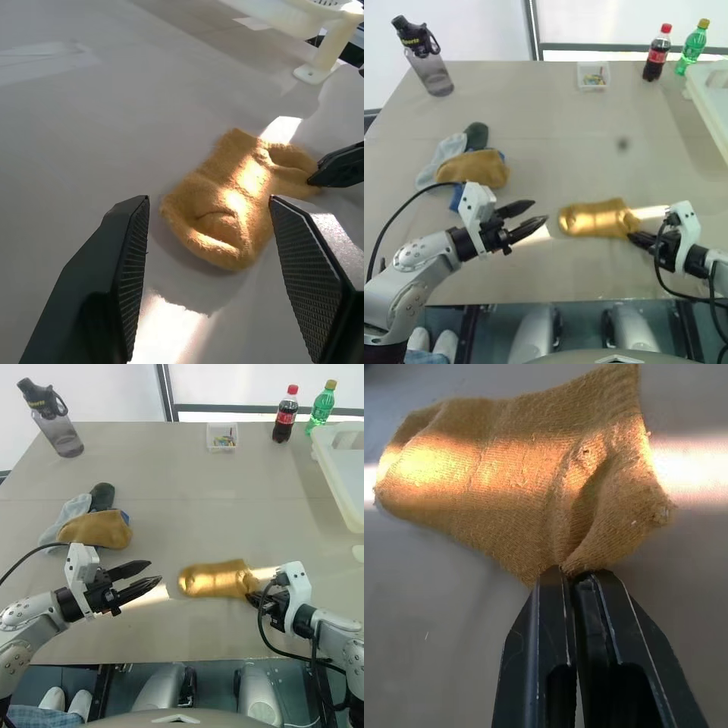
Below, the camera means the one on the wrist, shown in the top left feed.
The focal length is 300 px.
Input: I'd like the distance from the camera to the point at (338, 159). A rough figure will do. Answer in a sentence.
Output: Along the camera's viewing axis, the point at (338, 159) is 25 cm out.
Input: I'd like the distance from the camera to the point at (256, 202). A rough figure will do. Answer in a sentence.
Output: Along the camera's viewing axis, the point at (256, 202) is 22 cm out.
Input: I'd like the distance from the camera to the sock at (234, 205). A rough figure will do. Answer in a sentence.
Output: Along the camera's viewing axis, the sock at (234, 205) is 20 cm out.
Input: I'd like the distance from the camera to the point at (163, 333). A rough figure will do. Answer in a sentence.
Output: Along the camera's viewing axis, the point at (163, 333) is 14 cm out.
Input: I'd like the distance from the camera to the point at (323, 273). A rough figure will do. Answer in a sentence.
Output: Along the camera's viewing axis, the point at (323, 273) is 7 cm out.
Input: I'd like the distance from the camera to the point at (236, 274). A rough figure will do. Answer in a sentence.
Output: Along the camera's viewing axis, the point at (236, 274) is 18 cm out.
